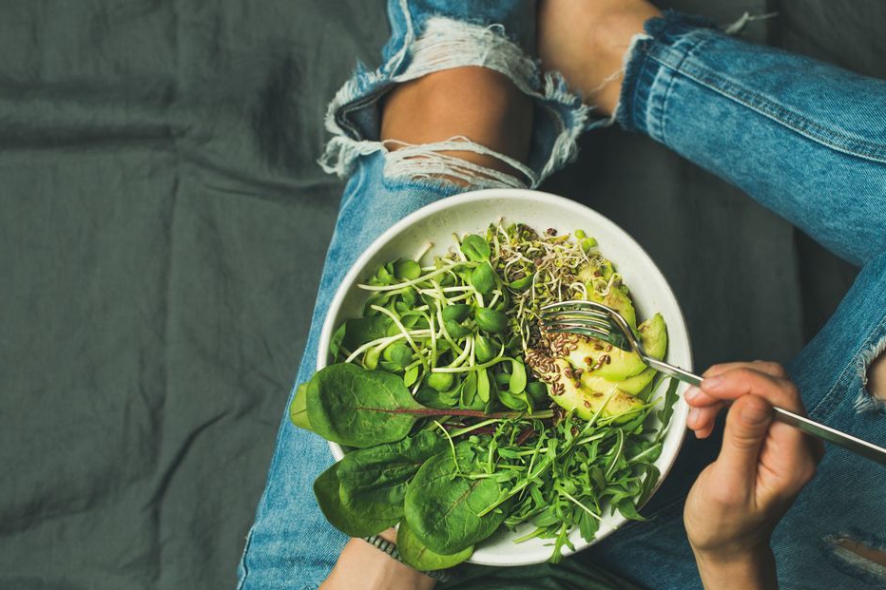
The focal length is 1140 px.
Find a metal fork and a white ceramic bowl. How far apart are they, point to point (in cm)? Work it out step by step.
Metal fork: at (627, 341), depth ≈ 51.7 cm
White ceramic bowl: at (535, 217), depth ≈ 55.0 cm
Difference across the image ≈ 7.3 cm
Depth difference = 55.0 - 51.7 = 3.3 cm
Total distance = √(difference across the image² + depth difference²) = √(7.3² + 3.3²) = 8.0 cm
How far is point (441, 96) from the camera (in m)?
0.671
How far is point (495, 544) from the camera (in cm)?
52.9
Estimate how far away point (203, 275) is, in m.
0.759
